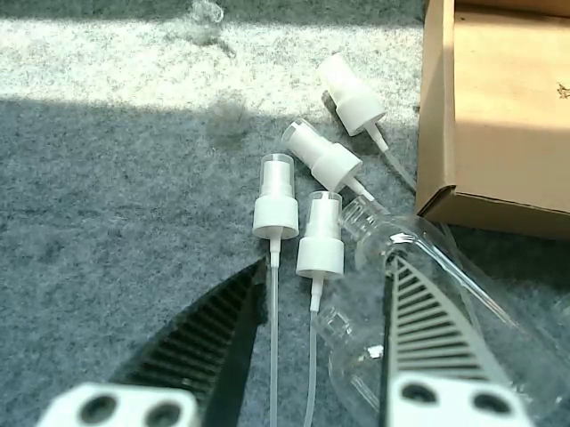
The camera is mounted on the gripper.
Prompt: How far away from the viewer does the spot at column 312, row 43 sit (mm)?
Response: approx. 248 mm

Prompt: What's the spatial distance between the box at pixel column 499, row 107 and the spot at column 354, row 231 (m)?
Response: approx. 0.112 m

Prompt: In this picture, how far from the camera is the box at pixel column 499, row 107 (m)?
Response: approx. 0.228 m

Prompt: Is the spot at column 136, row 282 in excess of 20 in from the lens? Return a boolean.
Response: false

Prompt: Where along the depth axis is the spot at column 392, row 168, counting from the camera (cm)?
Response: approx. 22.1 cm

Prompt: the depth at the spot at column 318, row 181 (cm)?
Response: approx. 22.0 cm

